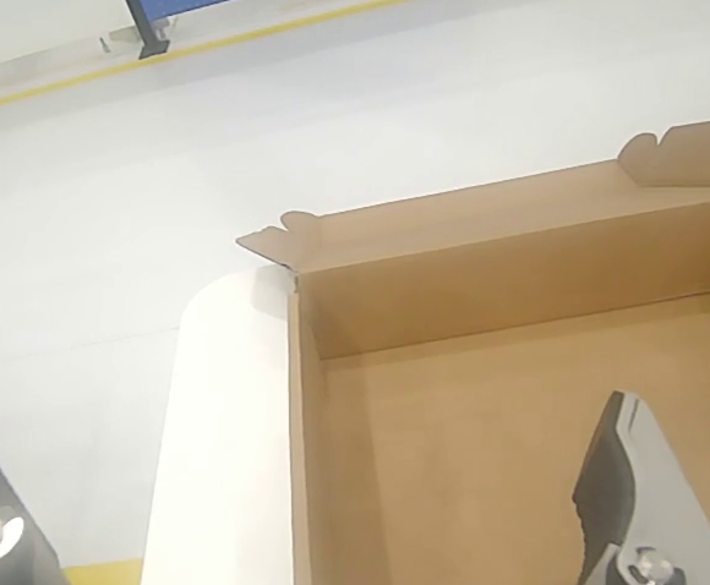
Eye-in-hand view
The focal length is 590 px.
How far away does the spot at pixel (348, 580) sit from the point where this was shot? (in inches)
11.6 in
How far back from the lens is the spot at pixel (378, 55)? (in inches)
97.9 in
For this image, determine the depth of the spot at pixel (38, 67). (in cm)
307.7 cm
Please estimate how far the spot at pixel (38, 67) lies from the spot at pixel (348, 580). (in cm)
349.4 cm
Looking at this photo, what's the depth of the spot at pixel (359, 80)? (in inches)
93.3 in
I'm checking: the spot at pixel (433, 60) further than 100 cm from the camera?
Yes
